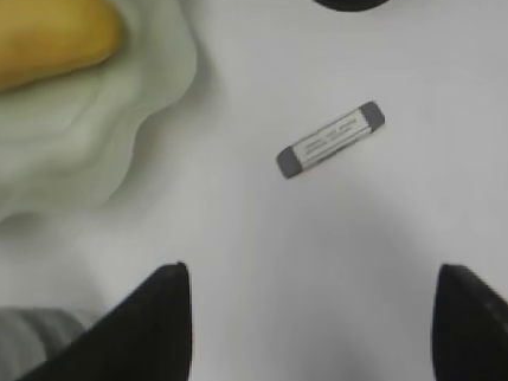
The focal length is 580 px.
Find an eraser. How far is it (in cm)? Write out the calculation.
Location: (362, 121)
Edge pixels: (279, 168), (382, 111)
Apparent span = sqrt((382 - 279)^2 + (168 - 111)^2) = 118 px
True span: about 6.7 cm
Depth = focal length * true span / apparent span = 580 * 6.7 / 118 = 32.9 cm
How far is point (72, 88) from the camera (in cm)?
34.5
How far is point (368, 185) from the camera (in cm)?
33.1
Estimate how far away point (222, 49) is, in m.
0.35
